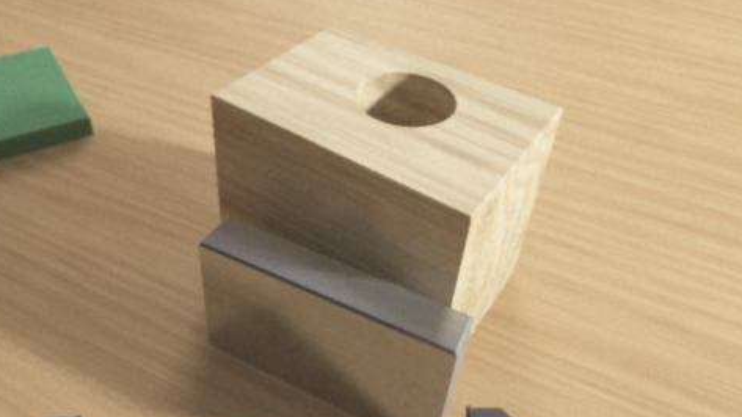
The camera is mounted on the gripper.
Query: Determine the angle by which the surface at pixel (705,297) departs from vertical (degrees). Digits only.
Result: 90
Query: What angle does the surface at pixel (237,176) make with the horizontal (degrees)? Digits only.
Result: 90
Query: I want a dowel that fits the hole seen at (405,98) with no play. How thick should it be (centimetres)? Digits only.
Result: 3
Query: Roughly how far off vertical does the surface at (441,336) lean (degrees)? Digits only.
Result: 89
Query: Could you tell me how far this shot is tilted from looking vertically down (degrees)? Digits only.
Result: 48
